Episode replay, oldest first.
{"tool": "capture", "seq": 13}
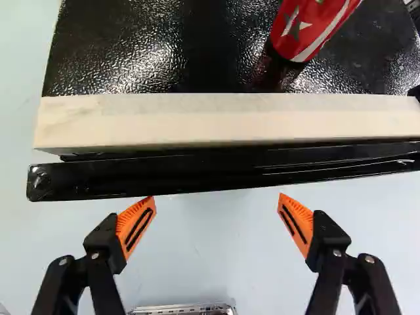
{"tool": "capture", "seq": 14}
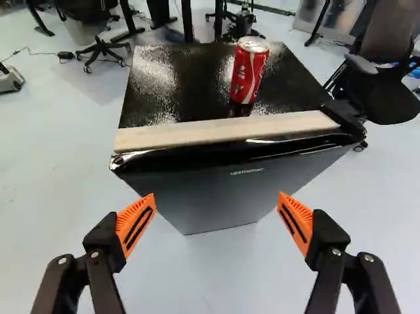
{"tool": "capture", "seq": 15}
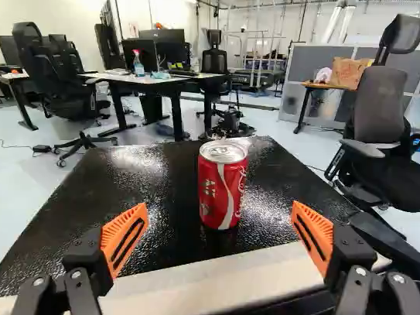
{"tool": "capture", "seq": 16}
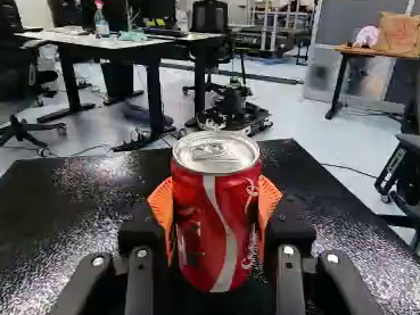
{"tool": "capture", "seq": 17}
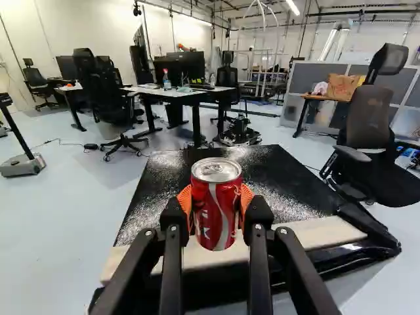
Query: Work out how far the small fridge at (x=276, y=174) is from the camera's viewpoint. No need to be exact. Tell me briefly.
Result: Roughly 43 centimetres from the viewpoint.
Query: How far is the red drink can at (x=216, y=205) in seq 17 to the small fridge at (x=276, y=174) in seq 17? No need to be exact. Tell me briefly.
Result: ~32 centimetres
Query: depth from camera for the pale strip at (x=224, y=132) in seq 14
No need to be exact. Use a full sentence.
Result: The pale strip at (x=224, y=132) in seq 14 sits about 29 centimetres away.
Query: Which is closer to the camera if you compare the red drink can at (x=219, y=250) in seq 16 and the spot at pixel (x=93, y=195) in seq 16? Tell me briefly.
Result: the red drink can at (x=219, y=250) in seq 16
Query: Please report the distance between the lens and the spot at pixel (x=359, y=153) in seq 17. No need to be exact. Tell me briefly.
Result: It's 95 centimetres away.
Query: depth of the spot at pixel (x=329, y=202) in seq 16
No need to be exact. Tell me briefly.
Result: Approximately 35 centimetres.
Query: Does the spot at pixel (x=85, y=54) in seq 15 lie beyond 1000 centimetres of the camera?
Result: no
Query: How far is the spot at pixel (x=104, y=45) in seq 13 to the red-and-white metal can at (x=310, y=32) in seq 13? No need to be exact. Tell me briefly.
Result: Just about 19 centimetres.
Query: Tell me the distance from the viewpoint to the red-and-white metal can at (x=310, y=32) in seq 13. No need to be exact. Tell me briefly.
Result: Looks like 13 centimetres.
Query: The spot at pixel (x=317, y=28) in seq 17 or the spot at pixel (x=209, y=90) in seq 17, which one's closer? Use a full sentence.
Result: It looks like the spot at pixel (x=209, y=90) in seq 17 is nearer.
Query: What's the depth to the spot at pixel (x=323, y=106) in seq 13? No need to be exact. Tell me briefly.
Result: Close to 16 centimetres.
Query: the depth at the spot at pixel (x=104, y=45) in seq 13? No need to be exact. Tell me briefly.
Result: It's about 15 centimetres away.
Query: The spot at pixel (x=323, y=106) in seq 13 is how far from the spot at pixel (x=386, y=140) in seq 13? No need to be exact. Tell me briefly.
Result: roughly 9 centimetres
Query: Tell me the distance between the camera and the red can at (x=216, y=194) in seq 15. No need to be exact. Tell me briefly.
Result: About 20 centimetres.
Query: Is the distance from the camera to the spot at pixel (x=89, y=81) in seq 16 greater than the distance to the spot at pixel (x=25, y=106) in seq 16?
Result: yes
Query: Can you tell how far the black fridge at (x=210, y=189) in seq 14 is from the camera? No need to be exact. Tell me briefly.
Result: About 37 centimetres.
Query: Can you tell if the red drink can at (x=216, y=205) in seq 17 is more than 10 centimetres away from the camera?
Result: yes
